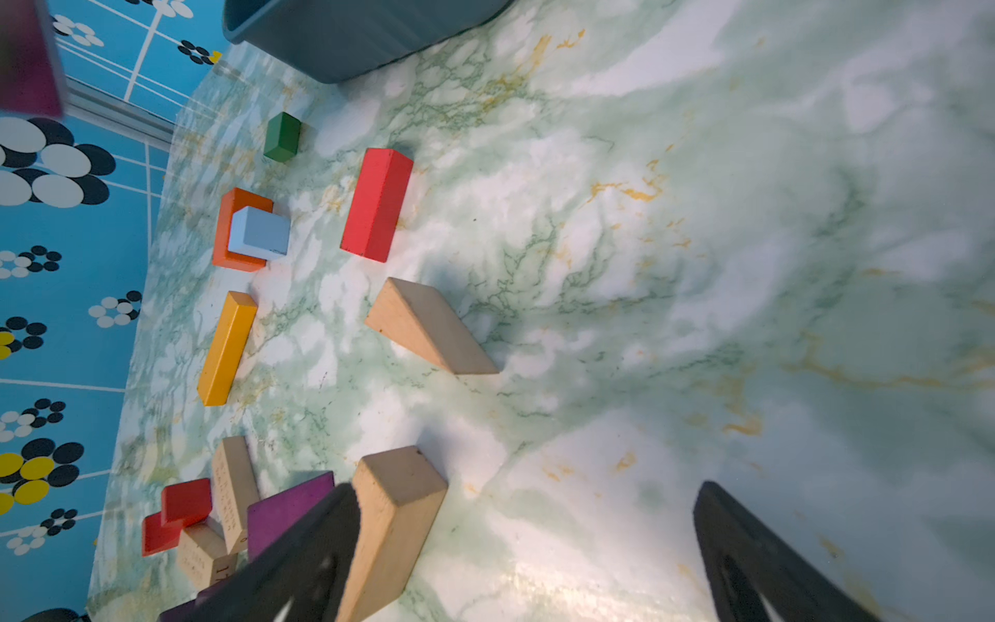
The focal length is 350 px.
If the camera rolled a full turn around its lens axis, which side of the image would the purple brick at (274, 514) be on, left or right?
left

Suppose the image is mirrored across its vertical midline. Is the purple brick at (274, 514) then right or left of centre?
right

